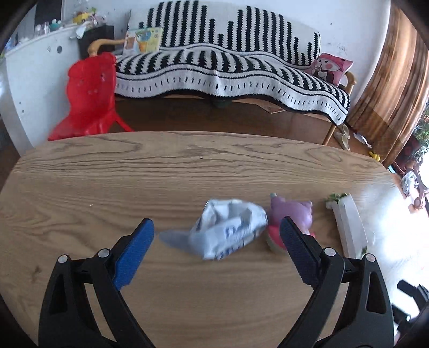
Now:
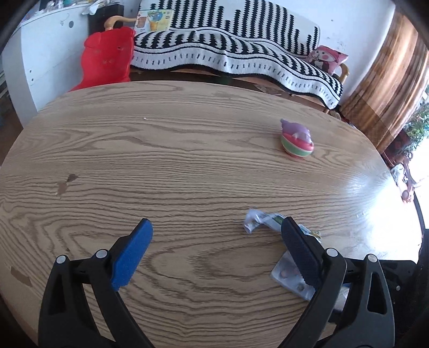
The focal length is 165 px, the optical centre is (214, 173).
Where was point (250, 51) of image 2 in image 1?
[244, 68]
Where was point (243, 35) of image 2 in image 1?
[238, 49]
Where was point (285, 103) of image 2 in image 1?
[282, 149]
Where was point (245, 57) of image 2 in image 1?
[239, 76]
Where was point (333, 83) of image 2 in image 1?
[339, 96]
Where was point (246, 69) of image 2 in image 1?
[241, 90]
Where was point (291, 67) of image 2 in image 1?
[292, 82]
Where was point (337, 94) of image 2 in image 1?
[344, 108]
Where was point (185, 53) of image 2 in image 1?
[172, 77]
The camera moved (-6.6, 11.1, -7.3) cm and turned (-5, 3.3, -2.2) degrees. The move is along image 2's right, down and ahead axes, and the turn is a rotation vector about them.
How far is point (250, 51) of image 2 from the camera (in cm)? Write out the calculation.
Same point in image 1: (244, 68)
Lens distortion: too large to triangulate
Depth ≈ 70.9 cm
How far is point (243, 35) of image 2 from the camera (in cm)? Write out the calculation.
Same point in image 1: (238, 49)
Lens distortion: too large to triangulate
Depth ≈ 94.2 cm
